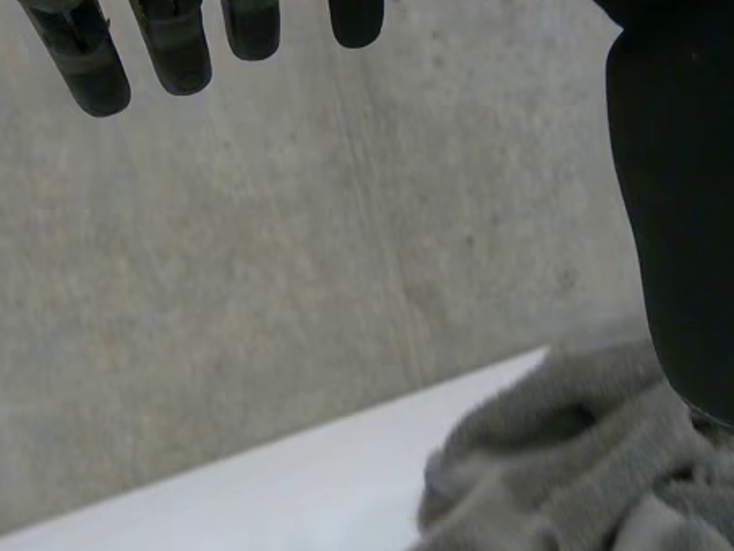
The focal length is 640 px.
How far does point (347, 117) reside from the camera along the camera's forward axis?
683mm

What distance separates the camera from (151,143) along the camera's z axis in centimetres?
63.6

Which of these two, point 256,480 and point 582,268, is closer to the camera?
point 256,480

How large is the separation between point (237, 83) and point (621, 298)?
20.65 inches

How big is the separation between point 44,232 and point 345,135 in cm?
31.5

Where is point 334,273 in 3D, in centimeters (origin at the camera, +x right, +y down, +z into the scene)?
(-3.5, -0.2, 69.8)

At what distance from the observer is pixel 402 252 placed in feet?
2.35

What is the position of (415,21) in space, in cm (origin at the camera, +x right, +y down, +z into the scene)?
(5.2, -27.3, 68.8)

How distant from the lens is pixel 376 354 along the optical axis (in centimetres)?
72.1

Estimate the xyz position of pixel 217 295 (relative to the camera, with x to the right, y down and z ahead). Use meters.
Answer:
(-0.156, 0.021, 0.669)

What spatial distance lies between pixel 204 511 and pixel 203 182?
322 millimetres

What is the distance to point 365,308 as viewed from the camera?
712 mm

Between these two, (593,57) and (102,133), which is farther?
(593,57)

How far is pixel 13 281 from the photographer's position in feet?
2.03

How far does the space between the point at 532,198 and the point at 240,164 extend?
1.106ft

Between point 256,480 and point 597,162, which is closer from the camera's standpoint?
point 256,480

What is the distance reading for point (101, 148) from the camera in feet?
2.05

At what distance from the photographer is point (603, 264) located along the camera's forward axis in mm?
783

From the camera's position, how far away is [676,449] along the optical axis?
0.33 meters

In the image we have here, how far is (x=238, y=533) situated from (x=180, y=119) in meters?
0.40

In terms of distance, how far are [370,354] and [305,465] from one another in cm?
14.8
